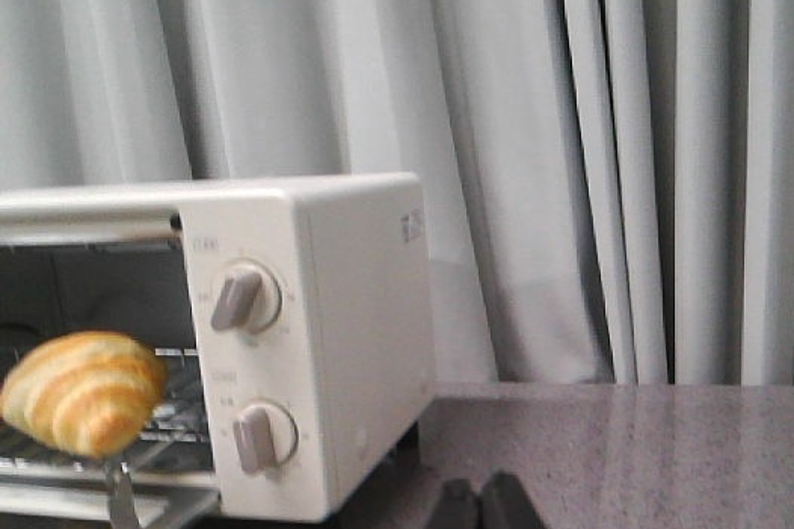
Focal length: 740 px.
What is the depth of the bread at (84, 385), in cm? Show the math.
True size ~ 7.0 cm
Edges: (50, 444), (116, 332)
Apparent size = sqrt((116 - 50)**2 + (444 - 332)**2) = 130 px
Depth = focal length * true size / apparent size = 740 * 7.0 / 130 = 39.8 cm
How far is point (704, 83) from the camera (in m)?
0.655
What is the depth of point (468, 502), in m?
0.101
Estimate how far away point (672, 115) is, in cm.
67.3
